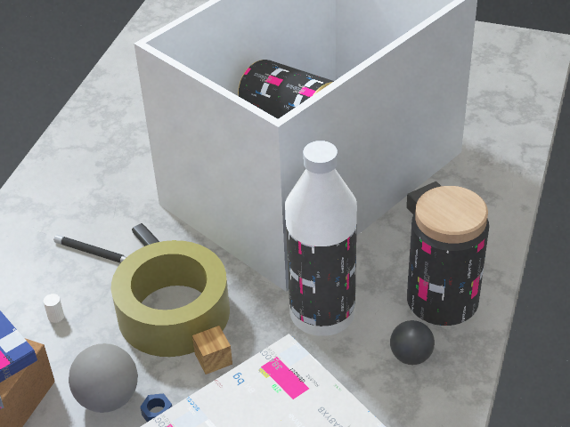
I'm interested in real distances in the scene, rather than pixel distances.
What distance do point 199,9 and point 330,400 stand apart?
1.391ft

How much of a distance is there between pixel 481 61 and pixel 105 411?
700 millimetres

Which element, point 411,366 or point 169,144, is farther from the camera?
point 169,144

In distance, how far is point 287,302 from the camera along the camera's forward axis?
1.098m

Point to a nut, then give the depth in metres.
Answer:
(154, 403), 1.003 metres

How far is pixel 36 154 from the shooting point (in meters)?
1.284

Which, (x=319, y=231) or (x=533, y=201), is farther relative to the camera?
(x=533, y=201)

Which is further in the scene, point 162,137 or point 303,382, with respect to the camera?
point 162,137

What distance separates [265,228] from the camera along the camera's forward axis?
3.505 feet

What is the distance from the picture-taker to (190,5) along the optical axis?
1.511 meters

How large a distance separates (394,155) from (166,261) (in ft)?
0.882

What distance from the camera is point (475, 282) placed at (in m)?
1.030

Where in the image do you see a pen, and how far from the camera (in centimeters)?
[89,248], 115.2 centimeters

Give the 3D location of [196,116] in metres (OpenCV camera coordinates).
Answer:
(-0.087, -0.095, 1.050)

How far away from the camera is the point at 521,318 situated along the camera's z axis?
6.973 feet

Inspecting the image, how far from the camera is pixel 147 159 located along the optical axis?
4.166 ft

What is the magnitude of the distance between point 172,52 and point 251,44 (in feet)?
0.398

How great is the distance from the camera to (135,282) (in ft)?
3.537

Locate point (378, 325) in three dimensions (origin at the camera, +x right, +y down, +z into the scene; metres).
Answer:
(0.094, 0.112, 1.071)
